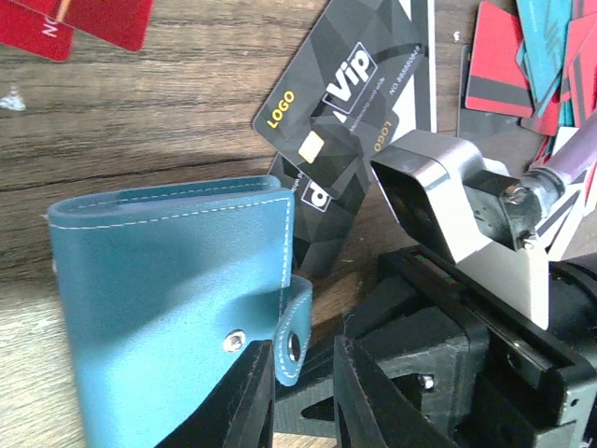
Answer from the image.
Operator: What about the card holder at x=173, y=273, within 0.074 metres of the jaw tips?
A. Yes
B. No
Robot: A.
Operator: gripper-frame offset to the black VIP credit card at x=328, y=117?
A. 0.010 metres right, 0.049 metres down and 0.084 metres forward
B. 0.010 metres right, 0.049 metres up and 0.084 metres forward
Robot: B.
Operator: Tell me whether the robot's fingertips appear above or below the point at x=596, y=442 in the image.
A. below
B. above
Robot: B.
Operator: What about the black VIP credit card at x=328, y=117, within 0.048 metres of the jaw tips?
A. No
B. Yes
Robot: A.
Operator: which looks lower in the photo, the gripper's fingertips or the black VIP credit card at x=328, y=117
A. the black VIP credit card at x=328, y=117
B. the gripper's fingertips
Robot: B.
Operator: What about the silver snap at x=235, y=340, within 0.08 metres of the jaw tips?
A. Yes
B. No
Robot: A.
